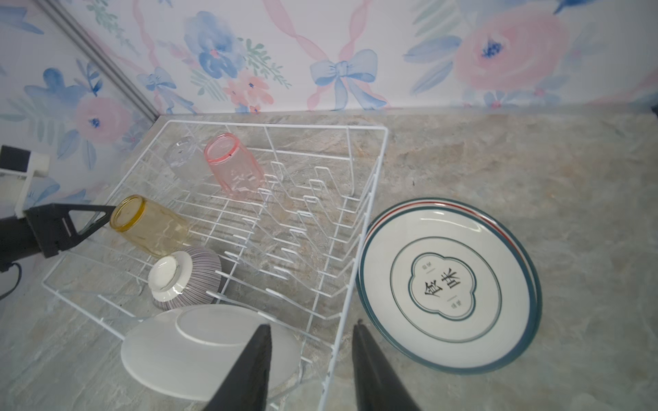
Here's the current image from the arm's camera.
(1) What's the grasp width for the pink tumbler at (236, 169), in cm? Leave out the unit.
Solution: 7.3
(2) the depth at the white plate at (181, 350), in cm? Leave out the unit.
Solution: 20.1
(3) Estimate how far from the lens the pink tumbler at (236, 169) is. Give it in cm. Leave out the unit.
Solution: 39.5
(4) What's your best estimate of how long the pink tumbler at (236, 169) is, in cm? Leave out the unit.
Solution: 12.0
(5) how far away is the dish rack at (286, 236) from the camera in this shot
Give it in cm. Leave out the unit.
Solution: 40.3
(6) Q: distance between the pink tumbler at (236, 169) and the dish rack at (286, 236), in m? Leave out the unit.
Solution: 0.138
